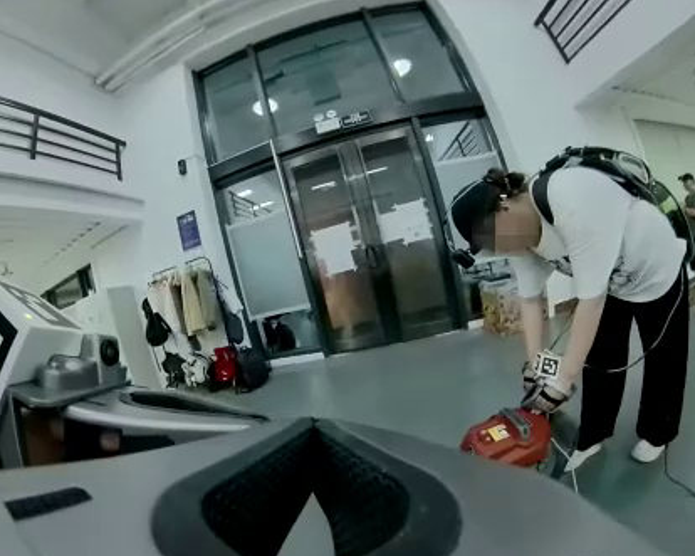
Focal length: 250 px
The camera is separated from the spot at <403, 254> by 2.98 m.
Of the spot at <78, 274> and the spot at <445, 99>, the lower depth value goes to the spot at <445, 99>.
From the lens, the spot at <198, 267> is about 2.53 m away.
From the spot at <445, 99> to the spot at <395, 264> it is 2.15 m.
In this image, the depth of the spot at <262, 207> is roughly 3.05 m.
